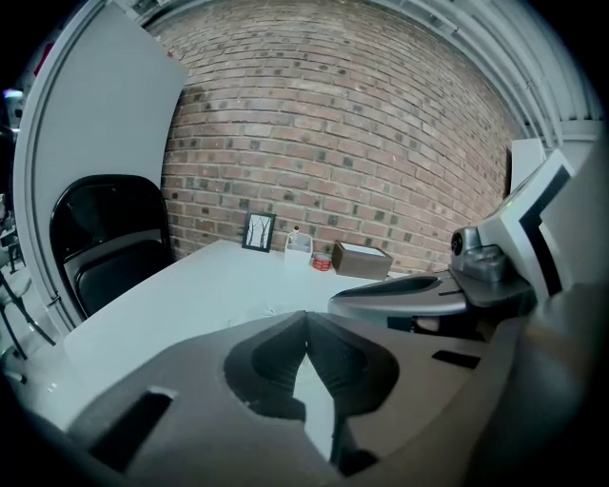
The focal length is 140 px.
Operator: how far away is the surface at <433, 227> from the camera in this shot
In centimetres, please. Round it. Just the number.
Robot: 57
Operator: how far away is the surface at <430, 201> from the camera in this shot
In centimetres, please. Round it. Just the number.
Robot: 53
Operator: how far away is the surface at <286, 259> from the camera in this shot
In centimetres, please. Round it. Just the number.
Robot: 47
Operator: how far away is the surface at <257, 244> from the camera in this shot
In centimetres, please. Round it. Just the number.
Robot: 54
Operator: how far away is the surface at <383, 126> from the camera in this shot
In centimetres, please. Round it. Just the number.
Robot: 45
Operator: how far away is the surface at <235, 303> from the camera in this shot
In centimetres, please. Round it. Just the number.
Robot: 27
